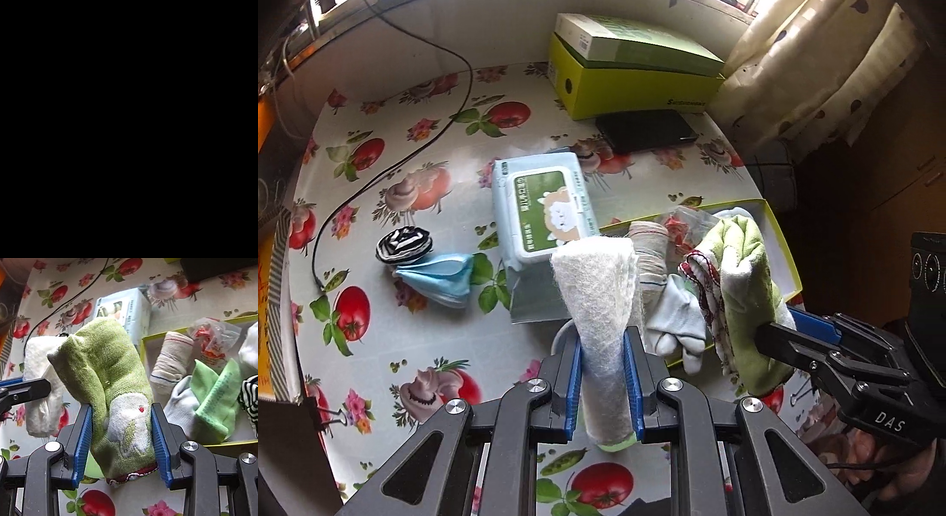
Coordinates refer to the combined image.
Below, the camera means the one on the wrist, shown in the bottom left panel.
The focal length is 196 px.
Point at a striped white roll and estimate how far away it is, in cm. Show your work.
Position in the image: (168, 361)
Opposite edges: (160, 393), (182, 334)
Apparent span = sqrt((182 - 160)^2 + (393 - 334)^2) = 63 px
Actual span ≈ 8.0 cm
Depth = focal length * actual span / apparent span = 196 * 8.0 / 63 = 24.9 cm
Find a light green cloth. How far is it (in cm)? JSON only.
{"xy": [213, 397], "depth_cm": 19.5}
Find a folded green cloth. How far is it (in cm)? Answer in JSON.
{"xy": [106, 364], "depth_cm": 12.6}
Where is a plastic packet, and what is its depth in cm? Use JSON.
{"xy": [212, 339], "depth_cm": 22.5}
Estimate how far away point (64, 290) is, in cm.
56.4
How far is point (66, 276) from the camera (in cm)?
59.9
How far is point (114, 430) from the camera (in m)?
0.11
